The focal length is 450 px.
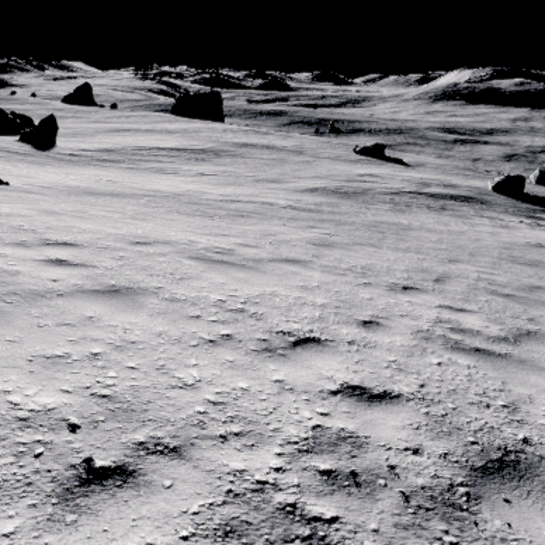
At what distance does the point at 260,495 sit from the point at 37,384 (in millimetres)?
1699

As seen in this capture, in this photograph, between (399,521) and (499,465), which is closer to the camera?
(399,521)

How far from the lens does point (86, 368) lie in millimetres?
3287

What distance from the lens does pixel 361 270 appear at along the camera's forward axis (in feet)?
29.9

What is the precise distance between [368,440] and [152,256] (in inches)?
188

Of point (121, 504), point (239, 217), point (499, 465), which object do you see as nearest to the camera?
point (121, 504)

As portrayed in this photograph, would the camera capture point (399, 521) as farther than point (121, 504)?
Yes

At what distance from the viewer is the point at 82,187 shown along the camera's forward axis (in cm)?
1607

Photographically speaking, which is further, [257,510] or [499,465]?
[499,465]

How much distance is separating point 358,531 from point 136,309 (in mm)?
3216

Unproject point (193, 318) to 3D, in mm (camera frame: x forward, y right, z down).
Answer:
(4754, -851, 506)

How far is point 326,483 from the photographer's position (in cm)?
259

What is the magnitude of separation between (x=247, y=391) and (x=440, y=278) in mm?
7114

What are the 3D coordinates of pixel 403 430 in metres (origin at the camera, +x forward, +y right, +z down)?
(3.39, 1.02, 1.23)

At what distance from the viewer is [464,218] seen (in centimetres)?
1989

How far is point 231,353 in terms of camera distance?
4102 millimetres

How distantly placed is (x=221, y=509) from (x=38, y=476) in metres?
0.93

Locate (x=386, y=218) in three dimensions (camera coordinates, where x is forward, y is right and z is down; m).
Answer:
(17.56, 4.32, -1.94)

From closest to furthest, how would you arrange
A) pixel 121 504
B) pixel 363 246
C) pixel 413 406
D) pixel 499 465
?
pixel 121 504
pixel 499 465
pixel 413 406
pixel 363 246

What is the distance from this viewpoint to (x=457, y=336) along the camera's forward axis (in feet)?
19.6

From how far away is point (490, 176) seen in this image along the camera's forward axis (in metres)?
41.8

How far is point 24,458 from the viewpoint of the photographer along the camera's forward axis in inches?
86.8

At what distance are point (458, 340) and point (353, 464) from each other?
11.6ft
